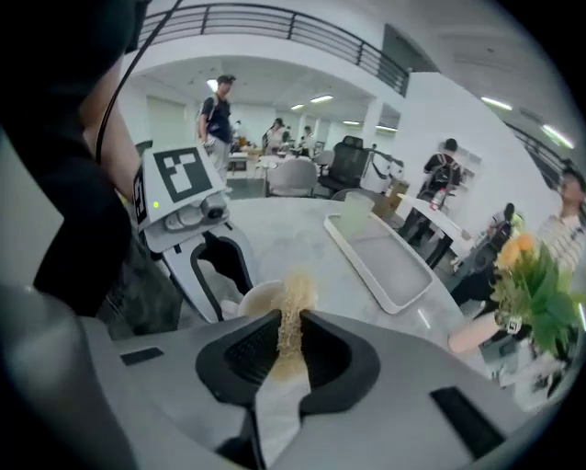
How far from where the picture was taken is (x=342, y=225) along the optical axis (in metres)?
0.403

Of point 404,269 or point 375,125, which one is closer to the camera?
point 404,269

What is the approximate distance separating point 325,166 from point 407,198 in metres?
1.466

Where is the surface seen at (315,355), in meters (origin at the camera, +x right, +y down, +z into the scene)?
(0.015, 0.081, 0.075)

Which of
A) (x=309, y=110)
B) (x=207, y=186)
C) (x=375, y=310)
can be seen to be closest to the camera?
(x=207, y=186)

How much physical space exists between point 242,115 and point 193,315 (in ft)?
18.615

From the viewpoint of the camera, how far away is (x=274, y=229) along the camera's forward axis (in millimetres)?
377

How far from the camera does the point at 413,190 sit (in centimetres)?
246.4

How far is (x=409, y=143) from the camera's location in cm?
232.9

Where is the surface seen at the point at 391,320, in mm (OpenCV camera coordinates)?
(200, 172, 217)

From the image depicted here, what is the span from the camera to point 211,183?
13.6 cm

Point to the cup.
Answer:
[256, 299]

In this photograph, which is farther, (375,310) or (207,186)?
(375,310)

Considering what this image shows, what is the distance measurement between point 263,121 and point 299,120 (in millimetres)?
1368

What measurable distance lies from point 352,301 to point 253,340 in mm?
241

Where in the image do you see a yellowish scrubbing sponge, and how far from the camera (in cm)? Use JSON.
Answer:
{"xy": [295, 308], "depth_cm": 10.5}

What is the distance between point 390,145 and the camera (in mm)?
2907

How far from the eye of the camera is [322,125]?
4342 mm

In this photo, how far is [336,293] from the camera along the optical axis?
25.5 cm
